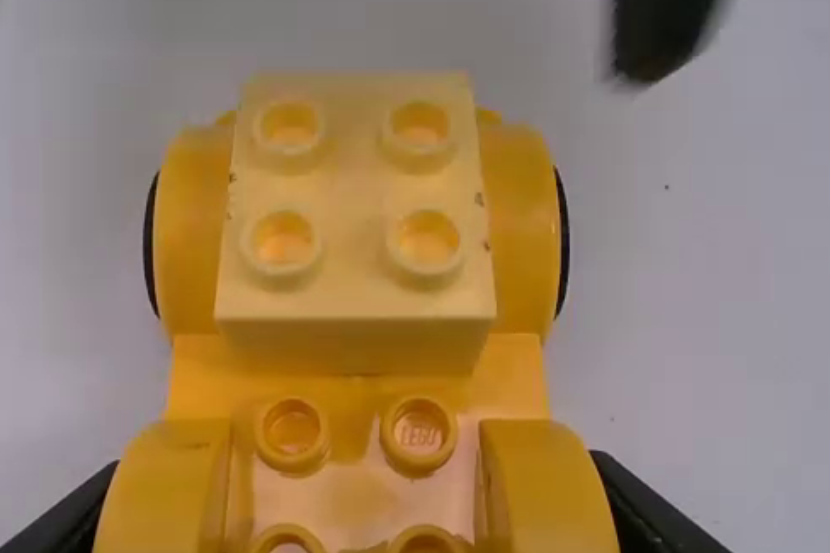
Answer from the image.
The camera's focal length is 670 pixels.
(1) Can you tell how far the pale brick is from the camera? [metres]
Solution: The pale brick sits about 0.076m away.
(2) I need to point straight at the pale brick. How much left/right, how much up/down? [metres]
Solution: The offset is 0.000m to the left and 0.038m up.
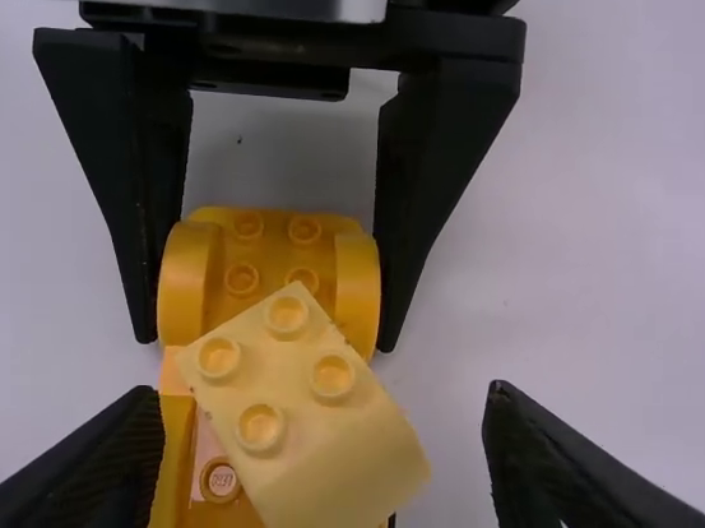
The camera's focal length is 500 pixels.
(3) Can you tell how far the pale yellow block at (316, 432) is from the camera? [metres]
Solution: The pale yellow block at (316, 432) sits about 0.094m away.
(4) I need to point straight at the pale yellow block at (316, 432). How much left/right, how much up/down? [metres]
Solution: The offset is 0.001m to the left and 0.003m down.
